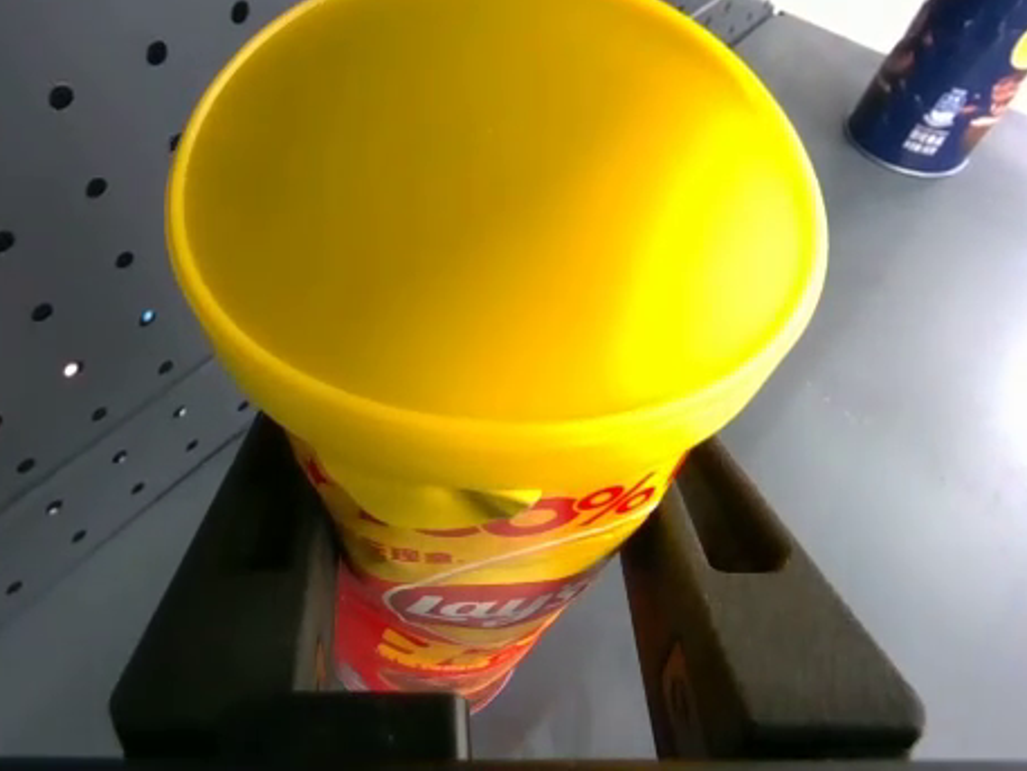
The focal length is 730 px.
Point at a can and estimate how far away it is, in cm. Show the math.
Location: (951, 73)
Endpoints: (920, 12), (1019, 82)
Apparent size = √((1019 - 920)² + (82 - 12)²) = 121 px
Real size ≈ 5.8 cm
Distance = focal length × real size / apparent size = 730 × 5.8 / 121 = 35.0 cm
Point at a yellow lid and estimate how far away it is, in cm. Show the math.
Location: (497, 219)
Endpoints: (169, 224), (823, 224)
Apparent size = 823 - 169 = 654 px
Real size ≈ 5.9 cm
Distance = focal length × real size / apparent size = 730 × 5.9 / 654 = 6.6 cm
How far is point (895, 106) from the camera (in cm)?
38.1
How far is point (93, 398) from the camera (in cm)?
23.0
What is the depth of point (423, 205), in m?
0.07
